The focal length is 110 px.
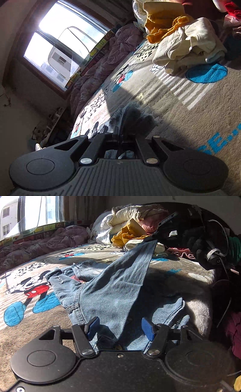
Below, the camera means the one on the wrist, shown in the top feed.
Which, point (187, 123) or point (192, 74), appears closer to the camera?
point (187, 123)

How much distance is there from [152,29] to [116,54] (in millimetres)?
1040

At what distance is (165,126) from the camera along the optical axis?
8.71 inches

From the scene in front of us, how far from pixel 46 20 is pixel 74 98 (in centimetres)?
157.7

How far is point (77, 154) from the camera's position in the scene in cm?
6.6

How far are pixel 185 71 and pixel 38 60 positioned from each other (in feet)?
7.50

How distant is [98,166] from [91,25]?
1951 mm

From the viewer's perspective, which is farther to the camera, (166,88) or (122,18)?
(122,18)

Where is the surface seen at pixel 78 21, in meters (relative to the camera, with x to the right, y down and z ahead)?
(-0.674, -1.335, 1.416)

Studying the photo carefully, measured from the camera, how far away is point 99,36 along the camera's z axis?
1559 millimetres

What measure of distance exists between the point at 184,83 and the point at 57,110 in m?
2.25

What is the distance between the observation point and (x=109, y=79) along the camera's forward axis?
1.11 meters

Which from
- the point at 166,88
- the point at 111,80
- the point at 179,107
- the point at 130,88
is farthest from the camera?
the point at 111,80

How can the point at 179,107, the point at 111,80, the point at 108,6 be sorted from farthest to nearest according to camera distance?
the point at 108,6 → the point at 111,80 → the point at 179,107

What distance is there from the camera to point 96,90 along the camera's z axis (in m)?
1.43

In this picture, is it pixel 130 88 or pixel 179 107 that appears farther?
pixel 130 88

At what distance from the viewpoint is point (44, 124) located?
6.064ft

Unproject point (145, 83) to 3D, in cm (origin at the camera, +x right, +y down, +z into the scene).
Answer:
(10.0, -6.8, 41.9)

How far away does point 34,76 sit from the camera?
167.8cm

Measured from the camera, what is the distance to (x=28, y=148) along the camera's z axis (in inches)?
51.29

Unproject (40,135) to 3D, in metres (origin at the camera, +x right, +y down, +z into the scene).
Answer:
(-1.398, 0.608, 1.575)

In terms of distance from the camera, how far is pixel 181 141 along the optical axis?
0.17 meters

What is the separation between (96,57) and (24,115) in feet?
6.00
